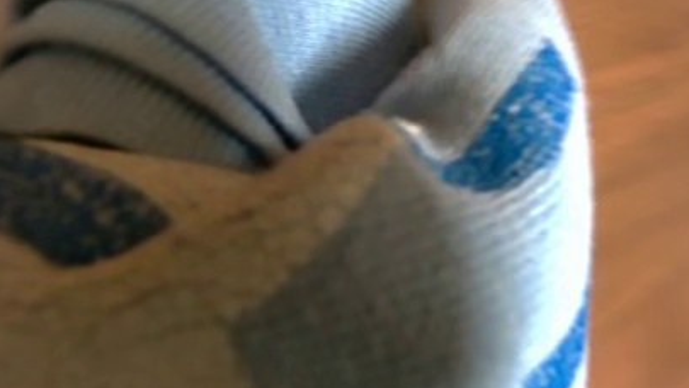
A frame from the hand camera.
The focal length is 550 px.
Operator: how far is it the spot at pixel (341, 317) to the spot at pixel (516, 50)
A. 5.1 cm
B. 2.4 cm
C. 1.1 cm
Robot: A. 5.1 cm
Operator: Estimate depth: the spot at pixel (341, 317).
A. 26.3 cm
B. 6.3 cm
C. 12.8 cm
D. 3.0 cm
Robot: B. 6.3 cm
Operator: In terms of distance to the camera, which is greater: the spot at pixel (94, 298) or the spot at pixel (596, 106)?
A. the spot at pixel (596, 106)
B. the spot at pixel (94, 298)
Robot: A. the spot at pixel (596, 106)
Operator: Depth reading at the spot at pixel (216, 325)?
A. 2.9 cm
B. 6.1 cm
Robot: B. 6.1 cm
